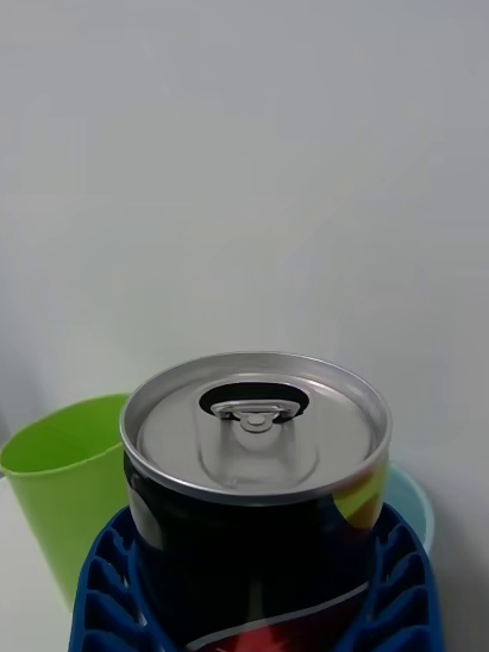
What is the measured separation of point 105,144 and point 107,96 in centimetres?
4.5

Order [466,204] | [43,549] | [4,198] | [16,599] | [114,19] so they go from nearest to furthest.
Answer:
[466,204] < [114,19] < [43,549] < [16,599] < [4,198]

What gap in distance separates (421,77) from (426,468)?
24.0cm

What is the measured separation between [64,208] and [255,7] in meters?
0.359

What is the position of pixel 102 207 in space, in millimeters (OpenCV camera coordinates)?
(-152, -127, 512)

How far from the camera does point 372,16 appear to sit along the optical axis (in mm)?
251

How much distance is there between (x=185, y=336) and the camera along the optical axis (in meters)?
0.480

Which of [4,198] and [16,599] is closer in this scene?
[16,599]

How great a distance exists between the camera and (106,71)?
16.90 inches

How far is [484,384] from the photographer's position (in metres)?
0.268

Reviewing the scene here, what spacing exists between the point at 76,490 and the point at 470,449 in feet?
1.135

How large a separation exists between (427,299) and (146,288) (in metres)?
0.311

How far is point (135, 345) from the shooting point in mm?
564

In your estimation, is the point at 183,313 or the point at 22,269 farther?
the point at 22,269

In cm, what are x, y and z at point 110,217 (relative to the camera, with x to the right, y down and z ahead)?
(-14.3, -11.6, 50.8)

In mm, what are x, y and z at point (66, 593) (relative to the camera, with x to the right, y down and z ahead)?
(-198, 297, 504)

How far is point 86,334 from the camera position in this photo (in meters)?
0.662

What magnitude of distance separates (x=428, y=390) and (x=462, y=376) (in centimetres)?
2.6

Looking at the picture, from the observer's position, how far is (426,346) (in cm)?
28.8

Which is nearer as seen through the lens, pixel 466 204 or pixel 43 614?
pixel 466 204

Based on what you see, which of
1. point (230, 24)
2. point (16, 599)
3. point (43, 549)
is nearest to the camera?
point (230, 24)

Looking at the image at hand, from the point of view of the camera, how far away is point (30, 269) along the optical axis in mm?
723

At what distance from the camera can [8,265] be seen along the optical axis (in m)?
0.785
